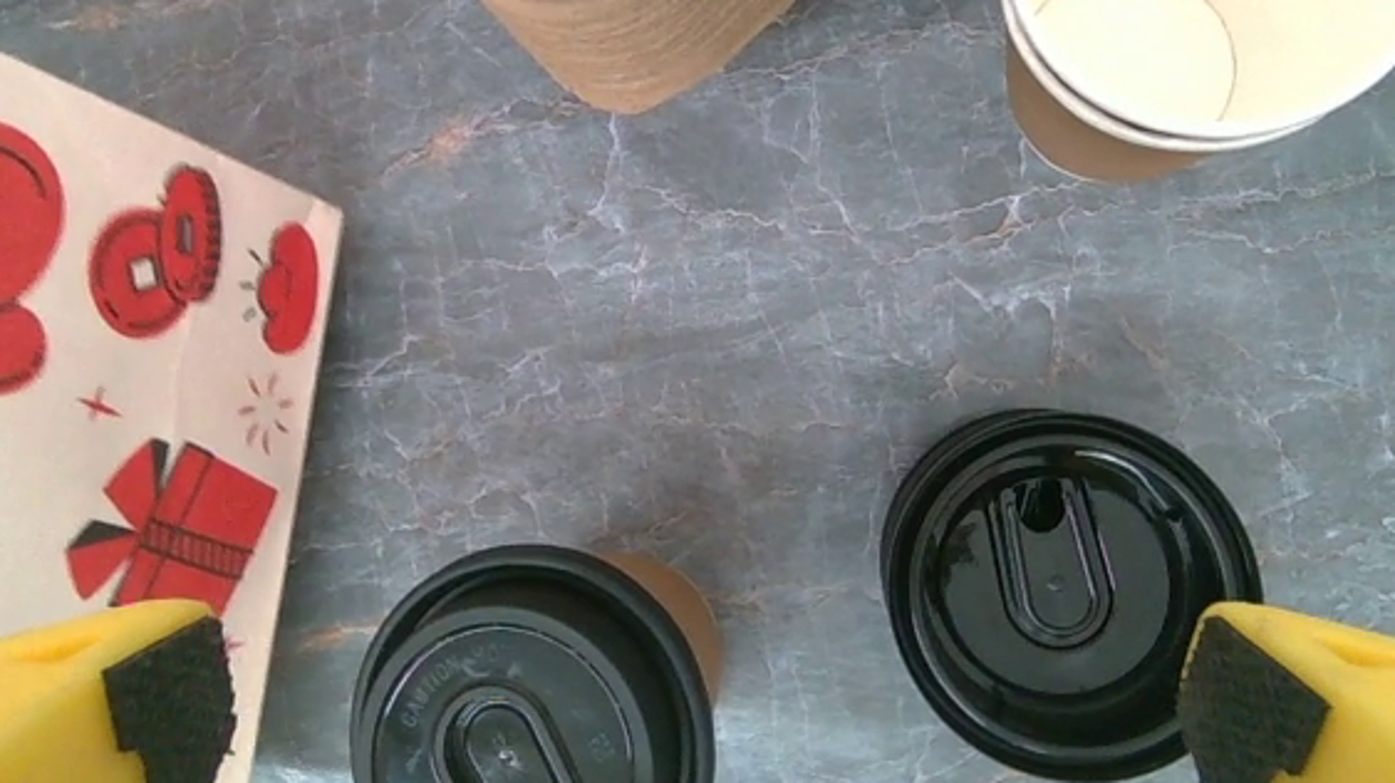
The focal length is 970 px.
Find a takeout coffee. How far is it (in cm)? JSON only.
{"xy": [531, 732], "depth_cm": 21.5}
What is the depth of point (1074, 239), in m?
0.30
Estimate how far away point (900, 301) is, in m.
0.31
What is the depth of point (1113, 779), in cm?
23.4
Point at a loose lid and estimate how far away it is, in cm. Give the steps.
Location: (1064, 578)
Opposite edges: (977, 749), (1135, 427)
Span in the image = √((1135 − 977)² + (749 − 427)²) = 359 px
Physical span ≈ 8.9 cm
Distance from the camera = focal length × physical span ÷ span in the image = 970 × 8.9 ÷ 359 = 24.0 cm
